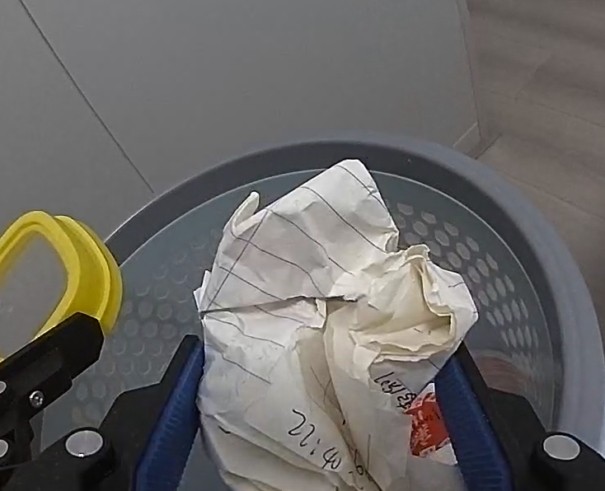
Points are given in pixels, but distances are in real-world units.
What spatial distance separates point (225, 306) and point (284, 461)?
0.04 m

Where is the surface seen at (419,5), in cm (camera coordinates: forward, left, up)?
(61.1, -15.6, 32.1)

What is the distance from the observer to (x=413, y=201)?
0.25 meters

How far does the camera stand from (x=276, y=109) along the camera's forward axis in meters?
0.55

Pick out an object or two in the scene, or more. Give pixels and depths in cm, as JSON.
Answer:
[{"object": "lid", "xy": [42, 282], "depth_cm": 45.8}, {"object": "basket", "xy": [561, 262], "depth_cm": 16.1}]

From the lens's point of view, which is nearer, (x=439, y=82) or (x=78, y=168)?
(x=78, y=168)

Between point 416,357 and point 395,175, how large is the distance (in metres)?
0.16

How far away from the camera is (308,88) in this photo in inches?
22.19

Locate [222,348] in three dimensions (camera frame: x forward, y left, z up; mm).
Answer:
(106, 17, -22)

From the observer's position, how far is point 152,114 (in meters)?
0.46

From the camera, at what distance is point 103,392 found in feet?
0.88

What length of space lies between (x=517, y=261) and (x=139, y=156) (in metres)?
0.39

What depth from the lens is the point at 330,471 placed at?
0.09m

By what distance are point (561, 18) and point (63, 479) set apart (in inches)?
51.48

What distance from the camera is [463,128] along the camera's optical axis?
80.9 centimetres

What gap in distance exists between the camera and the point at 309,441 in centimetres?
9.5

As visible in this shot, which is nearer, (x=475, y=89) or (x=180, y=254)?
(x=180, y=254)

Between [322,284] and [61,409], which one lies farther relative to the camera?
[61,409]
